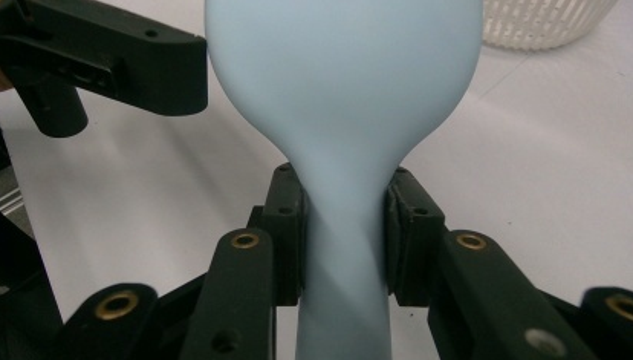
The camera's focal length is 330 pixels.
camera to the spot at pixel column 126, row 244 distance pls about 7.6 in
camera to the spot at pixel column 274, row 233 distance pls about 2.9 in
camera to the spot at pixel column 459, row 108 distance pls about 8.7 in
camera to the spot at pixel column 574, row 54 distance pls about 9.2 in
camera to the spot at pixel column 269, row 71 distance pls about 2.8 in
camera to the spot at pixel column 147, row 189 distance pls about 8.4 in
